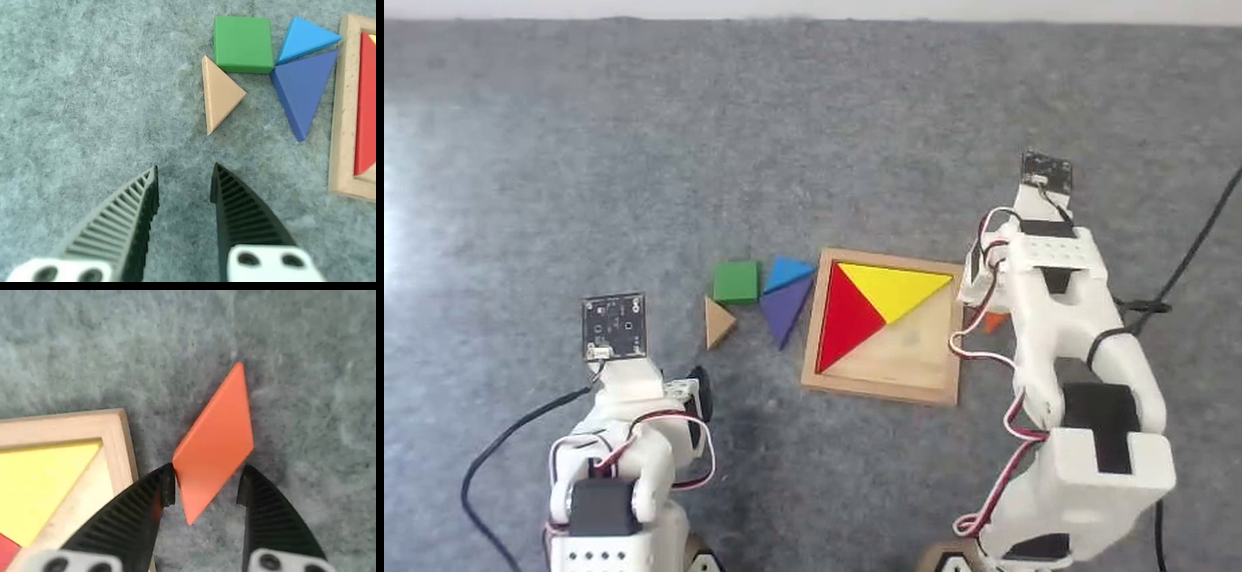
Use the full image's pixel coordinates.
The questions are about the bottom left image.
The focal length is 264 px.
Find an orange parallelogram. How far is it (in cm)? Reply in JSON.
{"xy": [218, 440], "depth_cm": 10.6}
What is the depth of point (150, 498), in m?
0.099
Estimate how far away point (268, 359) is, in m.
0.104
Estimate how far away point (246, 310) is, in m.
0.100
